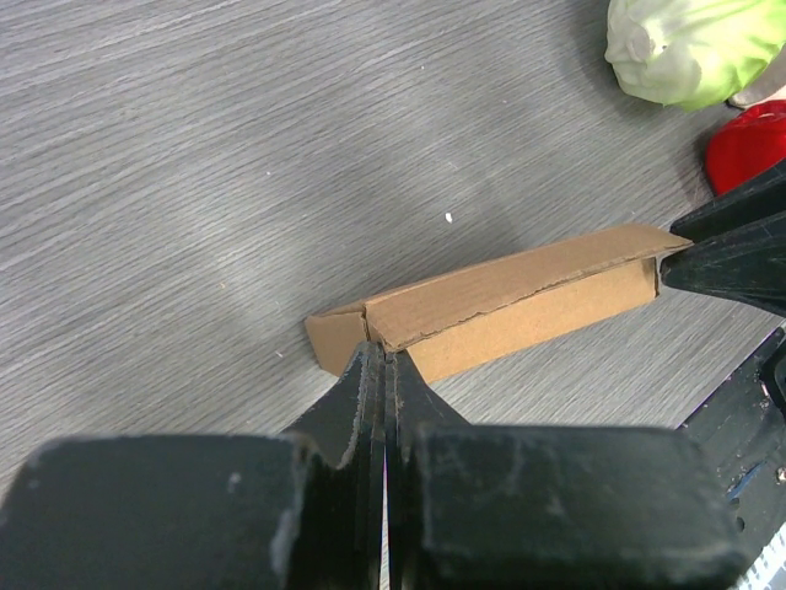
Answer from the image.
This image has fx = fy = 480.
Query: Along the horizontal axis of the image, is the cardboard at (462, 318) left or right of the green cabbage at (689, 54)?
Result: left
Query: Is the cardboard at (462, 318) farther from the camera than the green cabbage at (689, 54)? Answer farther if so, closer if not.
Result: closer
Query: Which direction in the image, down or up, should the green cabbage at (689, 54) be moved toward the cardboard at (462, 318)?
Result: down
